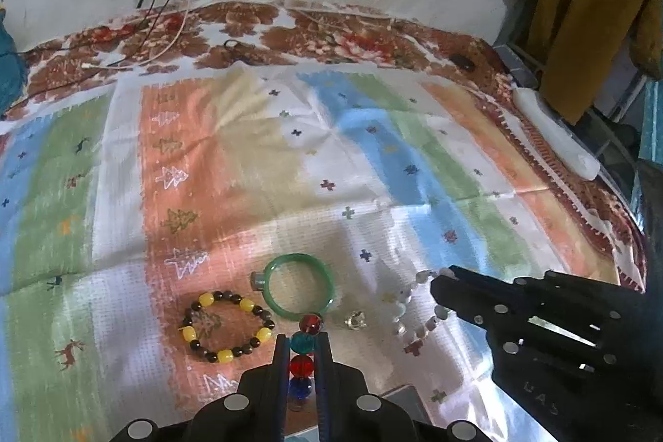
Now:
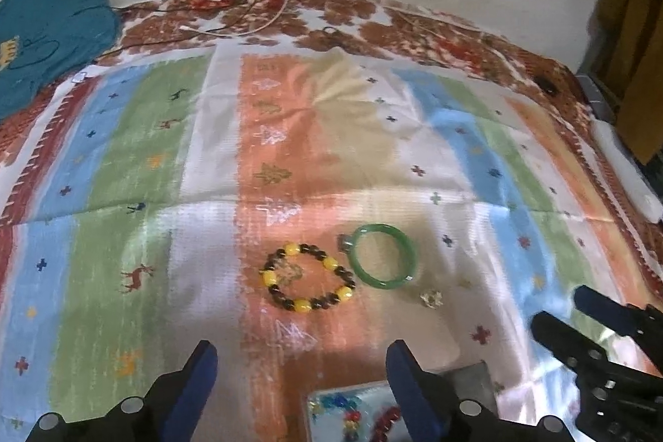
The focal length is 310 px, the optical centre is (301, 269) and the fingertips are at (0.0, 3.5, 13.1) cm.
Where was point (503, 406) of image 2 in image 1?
[446, 412]
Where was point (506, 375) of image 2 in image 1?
[446, 381]
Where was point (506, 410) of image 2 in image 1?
[450, 415]
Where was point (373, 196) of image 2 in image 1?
[281, 225]
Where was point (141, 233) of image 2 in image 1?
[64, 309]
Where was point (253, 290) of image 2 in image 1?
[176, 349]
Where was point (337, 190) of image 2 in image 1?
[242, 227]
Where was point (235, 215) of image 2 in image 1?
[146, 274]
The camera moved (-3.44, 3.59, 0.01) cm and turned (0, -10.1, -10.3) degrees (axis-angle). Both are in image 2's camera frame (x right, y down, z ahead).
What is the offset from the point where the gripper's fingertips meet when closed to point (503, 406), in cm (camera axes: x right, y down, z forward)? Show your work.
In image 1: (446, 412)
Lens distortion: noticeable, but triangulation still works here
Corrected for the turn = (446, 412) rotated by (0, 10.1, 10.3) degrees = (487, 457)
Shift in y = 457 - 406 = 51 px
Pixels from centre = 457 - 269 = 188 px
Depth = (focal length · move down - pixels from centre · move ahead) / shift = (310 · 3.59 - 188 · 0.01) / 51 = (1112.9 - 1.88) / 51 = 1111.02 / 51 = 21.8 cm
Right of the camera ≈ 18.4 cm
Down from the camera ≈ 12.5 cm
From the fingertips = (right, down, depth) - fingertips = (18.4, 12.5, 21.8) - (0.0, 3.5, 13.1) = (18.4, 9.0, 8.7) cm
Between the fingers? no
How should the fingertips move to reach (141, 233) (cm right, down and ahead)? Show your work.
In image 1: (64, 309)
Lens distortion: too large to triangulate
Depth by eye ≈ 27.6 cm
Right of the camera ≈ -15.7 cm
Down from the camera ≈ -3.5 cm
From the fingertips = (right, down, depth) - fingertips = (-15.7, -3.5, 27.6) - (0.0, 3.5, 13.1) = (-15.7, -7.0, 14.5) cm
Between the fingers? no
